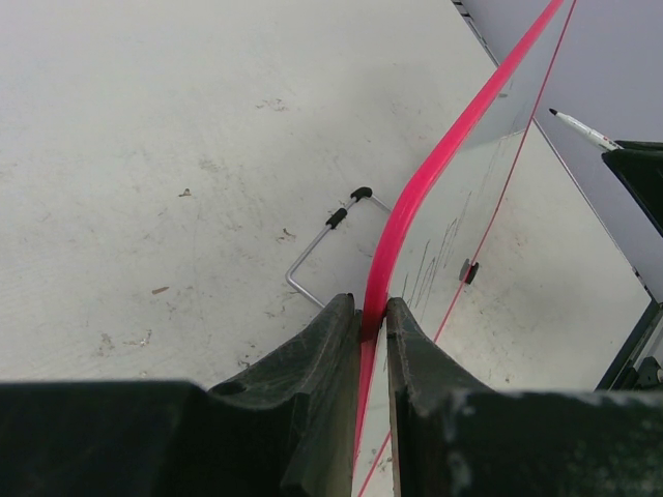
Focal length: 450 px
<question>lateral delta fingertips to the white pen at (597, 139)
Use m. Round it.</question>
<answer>Estimate: 0.17 meters right.</answer>
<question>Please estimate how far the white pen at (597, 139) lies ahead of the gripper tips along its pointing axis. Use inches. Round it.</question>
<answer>Roughly 8 inches.</answer>
